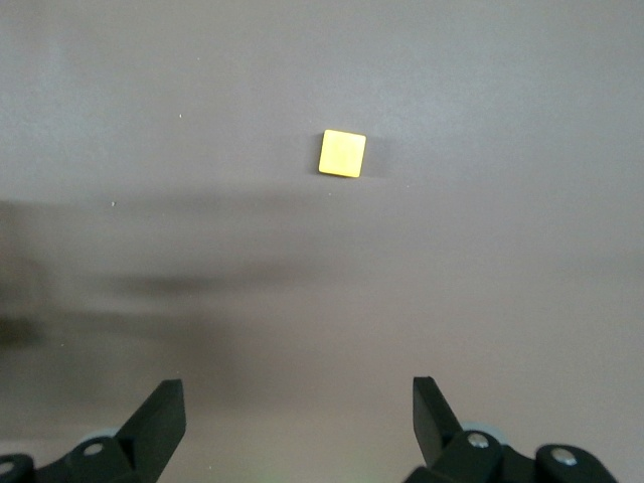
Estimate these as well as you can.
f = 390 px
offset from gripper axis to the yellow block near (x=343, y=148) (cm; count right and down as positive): 4, -14
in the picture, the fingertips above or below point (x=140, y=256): below
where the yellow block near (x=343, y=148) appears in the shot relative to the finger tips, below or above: above
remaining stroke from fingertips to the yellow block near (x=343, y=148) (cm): 32
